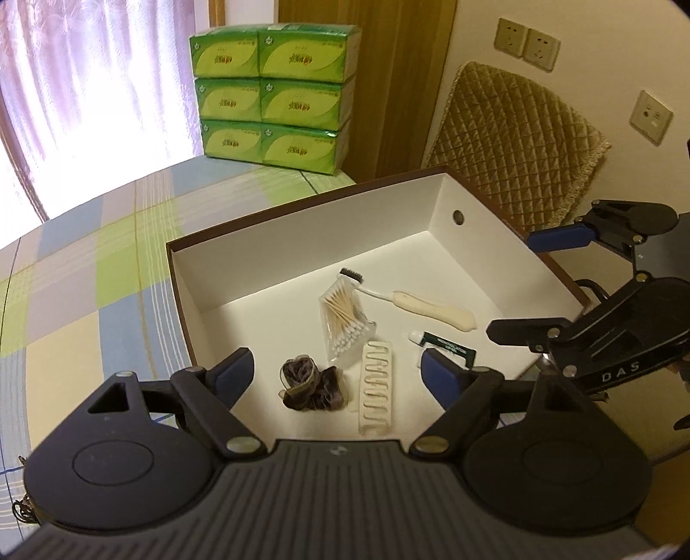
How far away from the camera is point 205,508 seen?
4.1 centimetres

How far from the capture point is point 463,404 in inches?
3.00

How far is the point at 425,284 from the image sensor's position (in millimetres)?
390

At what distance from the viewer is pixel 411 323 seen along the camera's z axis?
0.35 meters

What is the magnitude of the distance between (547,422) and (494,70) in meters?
0.77

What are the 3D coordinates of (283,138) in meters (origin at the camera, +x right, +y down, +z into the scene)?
(-0.090, -0.220, 0.472)

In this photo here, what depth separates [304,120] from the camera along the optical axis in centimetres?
44.5

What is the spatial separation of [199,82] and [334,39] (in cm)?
23.3

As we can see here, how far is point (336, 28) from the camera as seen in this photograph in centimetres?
34.4

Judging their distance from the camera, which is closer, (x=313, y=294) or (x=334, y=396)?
(x=334, y=396)

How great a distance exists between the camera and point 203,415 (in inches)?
2.73

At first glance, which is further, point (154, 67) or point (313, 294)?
point (154, 67)

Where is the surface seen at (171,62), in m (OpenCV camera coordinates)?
(-0.634, -0.809, 0.889)

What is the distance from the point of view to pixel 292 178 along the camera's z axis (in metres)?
0.51

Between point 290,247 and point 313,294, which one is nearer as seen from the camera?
point 290,247

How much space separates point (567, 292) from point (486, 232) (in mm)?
123

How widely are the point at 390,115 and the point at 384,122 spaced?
25 mm

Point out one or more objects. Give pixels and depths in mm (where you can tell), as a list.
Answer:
- checked cloth (86, 259): 369 mm
- box (181, 276)
